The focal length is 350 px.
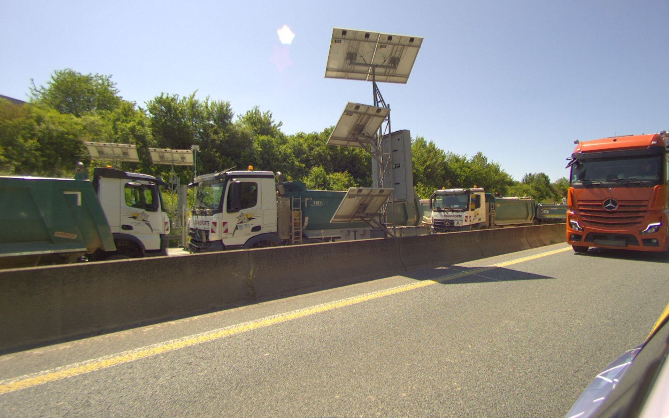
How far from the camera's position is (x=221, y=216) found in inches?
364

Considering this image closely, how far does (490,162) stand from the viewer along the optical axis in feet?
219

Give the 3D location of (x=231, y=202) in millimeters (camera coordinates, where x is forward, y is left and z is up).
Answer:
(9225, 2640, 57)

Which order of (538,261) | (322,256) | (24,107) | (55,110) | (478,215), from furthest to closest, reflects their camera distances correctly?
(55,110), (24,107), (478,215), (538,261), (322,256)

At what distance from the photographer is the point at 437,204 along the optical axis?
1885 centimetres

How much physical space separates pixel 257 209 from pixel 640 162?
41.8ft

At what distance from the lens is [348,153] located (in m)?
44.5

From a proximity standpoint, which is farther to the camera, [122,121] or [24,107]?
[122,121]

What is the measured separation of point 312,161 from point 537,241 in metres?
31.1

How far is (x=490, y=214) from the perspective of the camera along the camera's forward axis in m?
18.7

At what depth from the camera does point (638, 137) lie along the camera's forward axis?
1045 cm

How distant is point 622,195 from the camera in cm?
1041

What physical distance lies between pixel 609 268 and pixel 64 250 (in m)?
12.3

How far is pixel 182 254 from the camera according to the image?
16.7 ft

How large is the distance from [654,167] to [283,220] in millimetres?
11625

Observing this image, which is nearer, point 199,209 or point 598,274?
point 598,274

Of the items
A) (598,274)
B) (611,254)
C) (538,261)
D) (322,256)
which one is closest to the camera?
(322,256)

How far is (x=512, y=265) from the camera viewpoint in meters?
8.96

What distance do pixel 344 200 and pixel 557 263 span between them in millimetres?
5928

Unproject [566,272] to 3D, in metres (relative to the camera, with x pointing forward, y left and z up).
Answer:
(7.89, -5.39, -1.48)

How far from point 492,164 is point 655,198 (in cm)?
6087

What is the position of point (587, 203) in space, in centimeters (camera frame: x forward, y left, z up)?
(1112, -829, 4)
